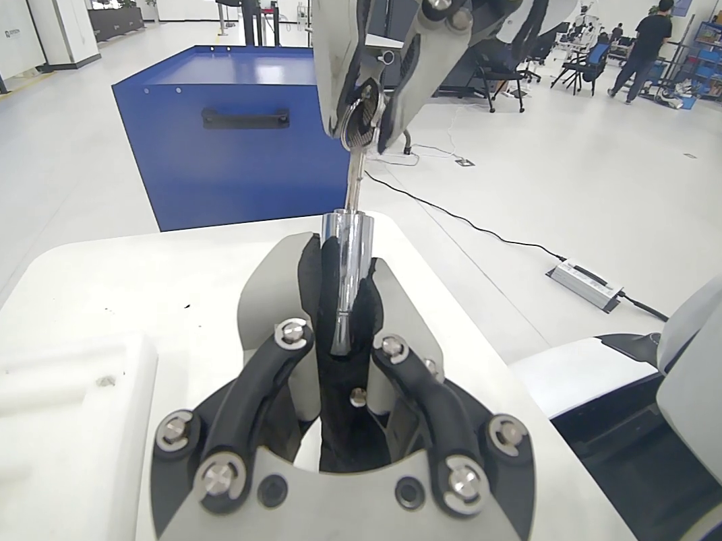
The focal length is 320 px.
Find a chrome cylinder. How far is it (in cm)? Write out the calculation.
Position in the image: (351, 228)
Opposite edges: (341, 355), (348, 210)
Size in the image = √((348 - 341)² + (355 - 210)²) = 145 px
Physical size ≈ 5.1 cm
Depth = focal length × physical size / size in the image = 320 × 5.1 / 145 = 11.3 cm
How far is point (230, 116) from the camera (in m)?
0.515
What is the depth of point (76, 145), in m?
2.381
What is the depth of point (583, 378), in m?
0.650
